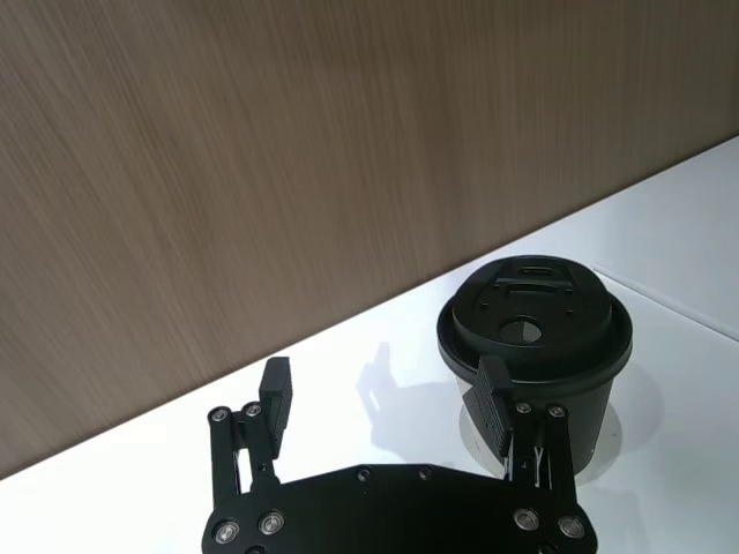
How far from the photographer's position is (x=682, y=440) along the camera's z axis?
0.25 meters

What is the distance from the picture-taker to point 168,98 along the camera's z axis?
0.30 metres

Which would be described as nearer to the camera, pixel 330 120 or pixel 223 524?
pixel 223 524

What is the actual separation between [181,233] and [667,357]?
350 millimetres

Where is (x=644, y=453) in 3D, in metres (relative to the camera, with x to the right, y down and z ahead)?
(0.153, 0.096, 0.249)

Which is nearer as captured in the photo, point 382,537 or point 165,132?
point 382,537

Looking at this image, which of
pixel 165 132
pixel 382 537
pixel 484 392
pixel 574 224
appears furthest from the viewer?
pixel 574 224

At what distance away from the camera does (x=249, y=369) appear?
0.39 m

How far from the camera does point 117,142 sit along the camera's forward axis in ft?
0.96

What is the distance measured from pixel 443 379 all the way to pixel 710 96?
51.4 cm

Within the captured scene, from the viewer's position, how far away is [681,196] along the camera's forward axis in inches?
19.46

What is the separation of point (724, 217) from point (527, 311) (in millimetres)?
370

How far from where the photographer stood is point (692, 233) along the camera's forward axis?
427mm

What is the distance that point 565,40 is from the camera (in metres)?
0.42

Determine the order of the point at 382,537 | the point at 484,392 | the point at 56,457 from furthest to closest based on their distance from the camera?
the point at 56,457 → the point at 484,392 → the point at 382,537

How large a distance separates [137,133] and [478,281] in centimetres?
23.7

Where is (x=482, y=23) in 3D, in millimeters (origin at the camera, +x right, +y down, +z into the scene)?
(95, -213, 376)

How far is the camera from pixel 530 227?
1.621 ft

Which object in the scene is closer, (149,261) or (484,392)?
(484,392)

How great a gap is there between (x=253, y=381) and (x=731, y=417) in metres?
0.33

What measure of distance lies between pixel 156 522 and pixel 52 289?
0.555 ft

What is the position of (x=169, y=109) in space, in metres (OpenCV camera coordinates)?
(-0.132, -0.113, 0.298)

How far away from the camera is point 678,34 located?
1.579ft
